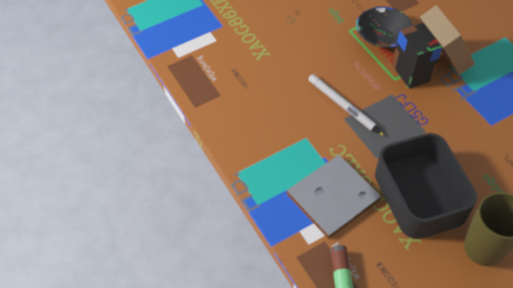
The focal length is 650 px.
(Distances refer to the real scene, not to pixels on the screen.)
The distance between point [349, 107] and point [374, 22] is 0.180 meters.
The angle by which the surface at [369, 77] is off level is 0 deg.
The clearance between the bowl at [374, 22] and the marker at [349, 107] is 0.095 meters.
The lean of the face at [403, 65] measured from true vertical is 0 deg.
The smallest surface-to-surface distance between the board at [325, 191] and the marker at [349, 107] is 0.066 meters.
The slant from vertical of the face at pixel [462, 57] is 0 deg.
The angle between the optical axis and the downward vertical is 34 deg.
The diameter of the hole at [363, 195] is 0.013 meters.
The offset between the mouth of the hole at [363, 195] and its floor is 0.006 meters.
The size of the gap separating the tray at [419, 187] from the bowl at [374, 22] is 0.178 meters.
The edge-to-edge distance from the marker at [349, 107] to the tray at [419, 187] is 0.041 meters.
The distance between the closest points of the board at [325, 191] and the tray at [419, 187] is 0.007 meters.
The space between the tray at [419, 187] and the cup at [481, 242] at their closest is 0.010 meters.
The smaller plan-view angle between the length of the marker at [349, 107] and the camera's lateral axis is 48 deg.
